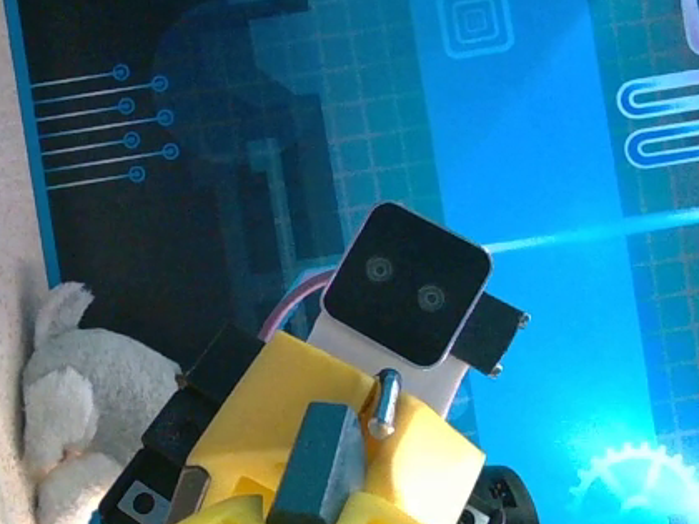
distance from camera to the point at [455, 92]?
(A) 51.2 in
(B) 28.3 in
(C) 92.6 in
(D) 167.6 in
(B)

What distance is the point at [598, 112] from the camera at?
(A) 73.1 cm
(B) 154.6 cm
(A)

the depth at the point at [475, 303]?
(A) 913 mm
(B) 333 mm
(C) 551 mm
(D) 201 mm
(D)

